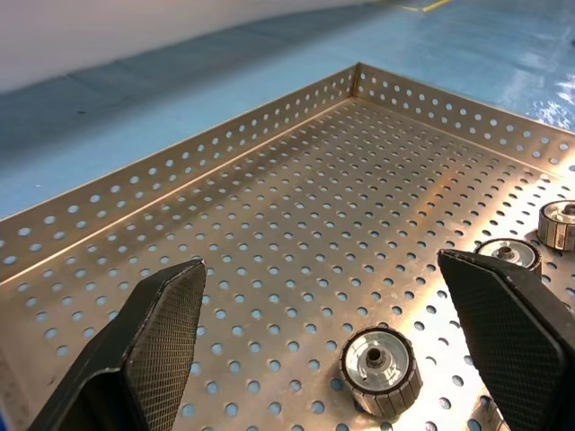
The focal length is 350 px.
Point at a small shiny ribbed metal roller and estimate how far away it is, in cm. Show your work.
Location: (555, 233)
Edge pixels: (556, 202), (556, 248)
Apparent size = 248 − 202 = 46 px
Actual size ≈ 3.2 cm
Depth = focal length × actual size ÷ apparent size = 350 × 3.2 ÷ 46 = 24.3 cm
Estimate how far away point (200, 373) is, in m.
0.187
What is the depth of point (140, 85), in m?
0.431
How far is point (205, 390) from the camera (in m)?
0.181
